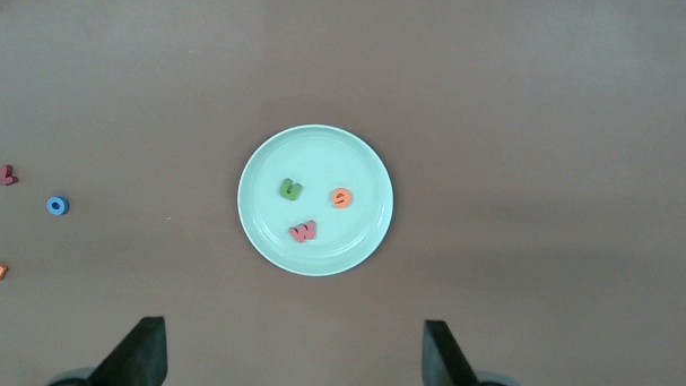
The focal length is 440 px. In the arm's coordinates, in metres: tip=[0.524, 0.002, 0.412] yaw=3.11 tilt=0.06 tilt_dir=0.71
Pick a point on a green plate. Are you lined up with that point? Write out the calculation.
Green plate: pixel (353, 157)
Spot straight below the gripper: (329, 167)
Offset right in the image ≈ 0.031 m
Offset up in the image ≈ 0.013 m
Image right, in the arm's axes = (cos(yaw), sin(yaw)) = (cos(3.11), sin(3.11)) = (-1.000, 0.032)
Image up, in the arm's axes = (-sin(yaw), cos(yaw)) = (-0.032, -1.000)
Move = offset right · image right + offset up · image up = 0.031 · (-1.000, 0.032) + 0.013 · (-0.032, -1.000) = (-0.031, -0.012) m
Target = tip + move = (0.524, 0.002) + (-0.031, -0.012) = (0.493, -0.010) m
Distance to move = √((-0.031)² + (-0.012)²) = 0.033 m
Lined up (within 0.02 m)? 0.033 ≥ 0.02, so no
